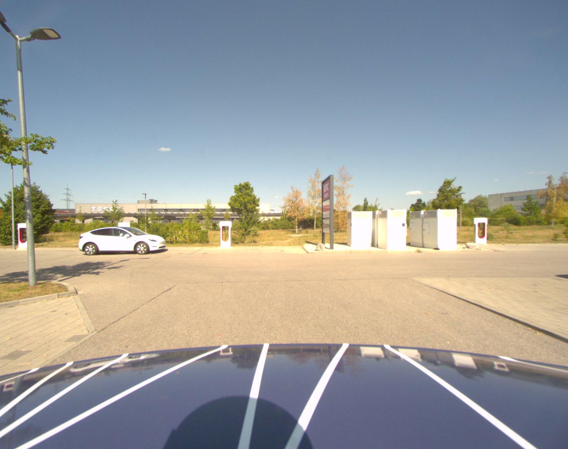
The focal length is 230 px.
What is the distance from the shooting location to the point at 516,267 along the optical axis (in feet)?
29.4

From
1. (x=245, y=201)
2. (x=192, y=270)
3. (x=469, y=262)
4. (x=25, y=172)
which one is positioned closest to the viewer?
(x=25, y=172)

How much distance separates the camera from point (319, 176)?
3464 centimetres

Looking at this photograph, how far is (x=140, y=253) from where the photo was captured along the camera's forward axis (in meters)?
12.7

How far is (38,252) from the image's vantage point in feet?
47.2

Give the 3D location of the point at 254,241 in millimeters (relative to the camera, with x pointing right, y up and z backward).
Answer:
(-2511, -1388, -19262)

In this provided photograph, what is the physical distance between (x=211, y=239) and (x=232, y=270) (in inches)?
464

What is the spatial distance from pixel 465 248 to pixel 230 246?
14471 millimetres

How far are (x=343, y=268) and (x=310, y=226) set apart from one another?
1241 inches

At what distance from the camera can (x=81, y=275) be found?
7.52 m

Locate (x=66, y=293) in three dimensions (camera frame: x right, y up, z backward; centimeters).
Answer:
(-522, -165, -523)

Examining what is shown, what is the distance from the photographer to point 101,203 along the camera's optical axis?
74215 millimetres

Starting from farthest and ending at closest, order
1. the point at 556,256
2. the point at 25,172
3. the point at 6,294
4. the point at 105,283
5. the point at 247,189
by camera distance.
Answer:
the point at 247,189 > the point at 556,256 > the point at 105,283 > the point at 6,294 > the point at 25,172

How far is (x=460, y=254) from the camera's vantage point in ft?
43.0

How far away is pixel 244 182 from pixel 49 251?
15209 mm

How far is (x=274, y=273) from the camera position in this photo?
25.8 feet

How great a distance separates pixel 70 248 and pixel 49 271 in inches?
386

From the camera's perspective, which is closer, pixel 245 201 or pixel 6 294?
pixel 6 294

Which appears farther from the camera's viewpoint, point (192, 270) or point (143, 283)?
point (192, 270)

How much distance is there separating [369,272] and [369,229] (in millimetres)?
7639

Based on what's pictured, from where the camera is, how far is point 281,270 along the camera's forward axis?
8.36 meters

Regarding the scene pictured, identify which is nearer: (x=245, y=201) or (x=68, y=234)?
(x=245, y=201)

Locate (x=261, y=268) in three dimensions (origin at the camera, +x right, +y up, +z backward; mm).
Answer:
(-900, -1672, -8898)
